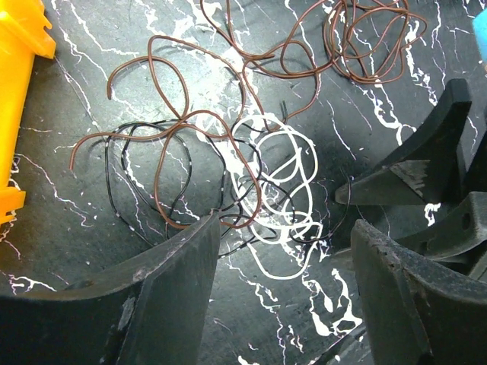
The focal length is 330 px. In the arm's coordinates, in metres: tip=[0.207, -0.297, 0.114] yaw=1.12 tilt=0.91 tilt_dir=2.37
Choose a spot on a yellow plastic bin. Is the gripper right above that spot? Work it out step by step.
Yellow plastic bin: at (10, 38)
Going straight down, the gripper lands at: (234, 206)
Gap right in the image ≈ -0.114 m
Gap up in the image ≈ 0.084 m
Image right, in the arm's axes = (cos(yaw), sin(yaw)) = (cos(1.12), sin(1.12)) = (0.436, 0.900)
Image up, in the arm's axes = (-sin(yaw), cos(yaw)) = (-0.900, 0.436)
Move = gap right × image right + gap up × image up = -0.114 × (0.436, 0.900) + 0.084 × (-0.900, 0.436) = (-0.125, -0.066) m
Target = tip + move = (0.207, -0.297) + (-0.125, -0.066) = (0.082, -0.363) m
Length of the move = √((-0.125)² + (-0.066)²) = 0.141 m
Lined up (within 0.02 m)? 0.141 ≥ 0.02, so no
